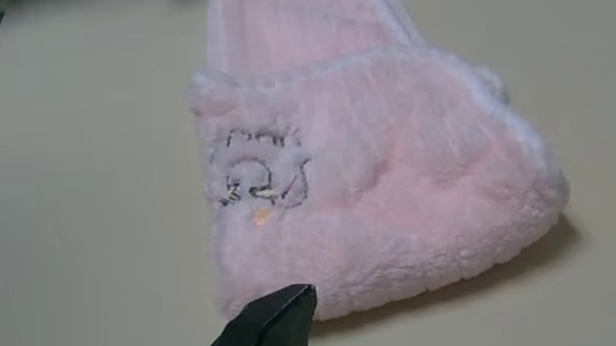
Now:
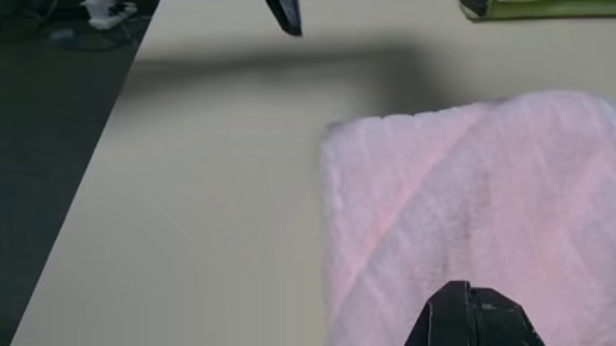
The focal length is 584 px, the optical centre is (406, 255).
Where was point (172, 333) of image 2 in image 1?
[25, 162]
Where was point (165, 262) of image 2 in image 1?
[17, 121]
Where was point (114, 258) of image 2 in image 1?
out of view
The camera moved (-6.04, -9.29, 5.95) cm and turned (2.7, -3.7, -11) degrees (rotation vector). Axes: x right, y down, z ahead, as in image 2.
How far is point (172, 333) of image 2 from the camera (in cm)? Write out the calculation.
Same point in image 1: (25, 162)
Lens distortion: small
With the camera's turn undone = (25, 162) rotated by (-2.7, 3.7, 11) degrees = (100, 129)
Parallax in y = 129 - 333 = -204 px
Pixels from centre = 129 - 255 = -126 px
Depth = (focal length · move down - pixels from centre · move ahead) / parallax = (584 · (-9.29) - (-126) · 5.95) / (-204) = (-5425.36 - (-749.7)) / (-204) = -4675.66 / (-204) = 22.9 cm
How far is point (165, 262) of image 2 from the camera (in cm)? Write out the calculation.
Same point in image 1: (17, 121)
Lens distortion: small
With the camera's turn undone = (17, 121) rotated by (-2.7, 3.7, 11) degrees = (101, 90)
Parallax in y = 90 - 262 = -172 px
Pixels from centre = 90 - 255 = -165 px
Depth = (focal length · move down - pixels from centre · move ahead) / parallax = (584 · (-9.29) - (-165) · 5.95) / (-172) = (-5425.36 - (-981.75)) / (-172) = -4443.61 / (-172) = 25.8 cm
